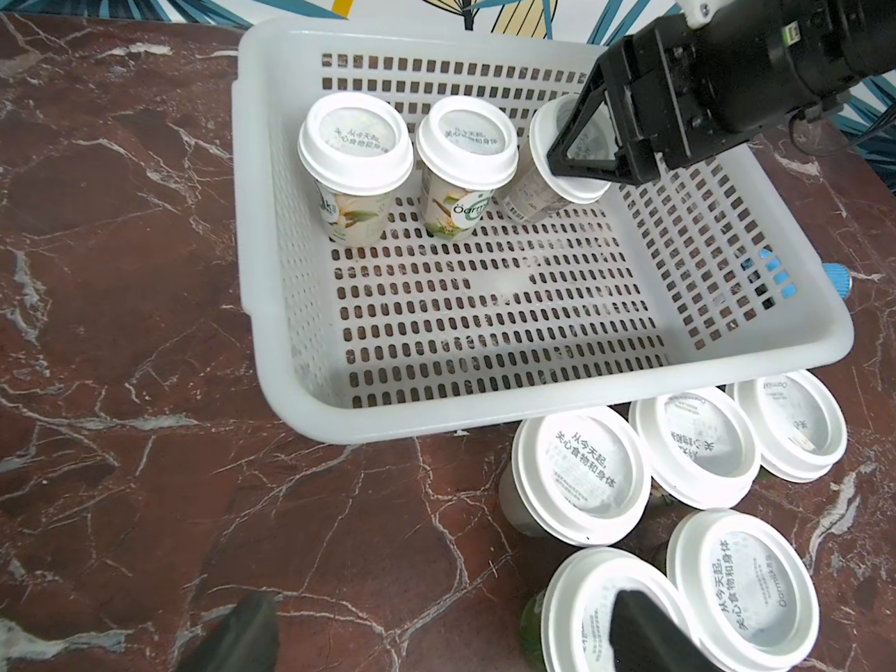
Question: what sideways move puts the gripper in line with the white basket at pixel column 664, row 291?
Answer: right by 18.6 cm

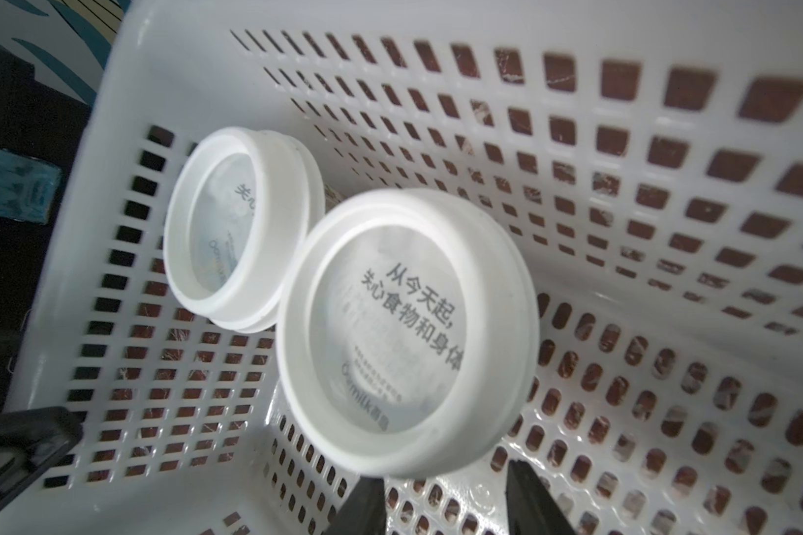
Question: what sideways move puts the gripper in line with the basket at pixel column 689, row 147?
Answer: right by 4.5 cm

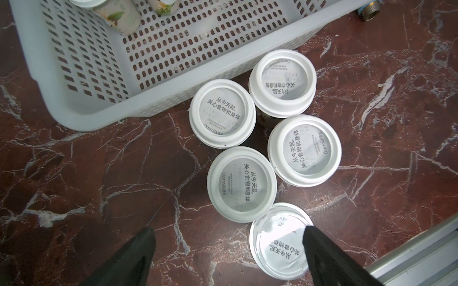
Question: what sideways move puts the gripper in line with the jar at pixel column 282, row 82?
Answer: right by 6.2 cm

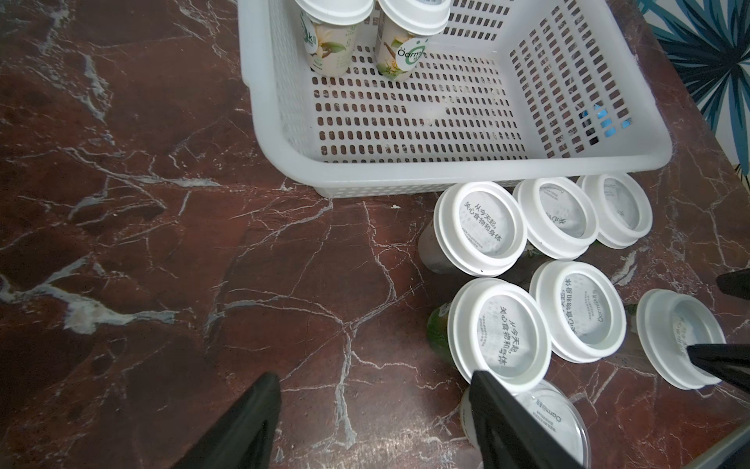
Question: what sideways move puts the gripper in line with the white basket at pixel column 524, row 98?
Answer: right by 19.6 cm

